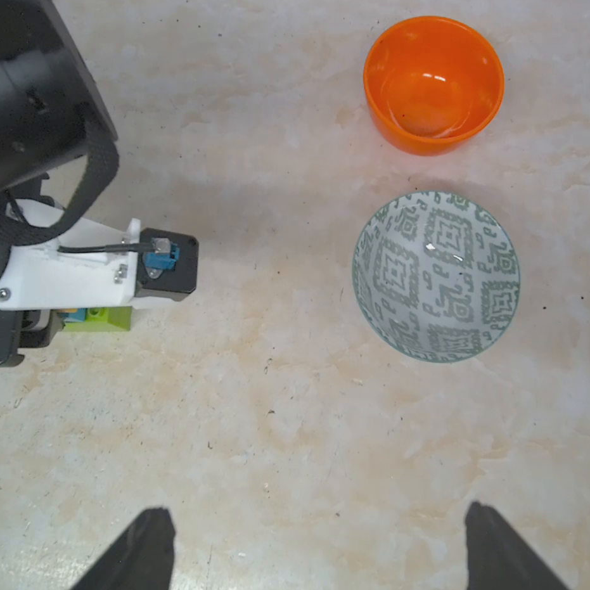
- Is the patterned bowl located at 436,262 too wide to go between the gripper's fingers at their full opening of 6 centimeters? Return JSON.
- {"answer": true}
- Ignoring left and right, is the patterned bowl located at 436,262 up or down from the orange bowl located at 432,70 in the picture? Return JSON.
- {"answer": "down"}
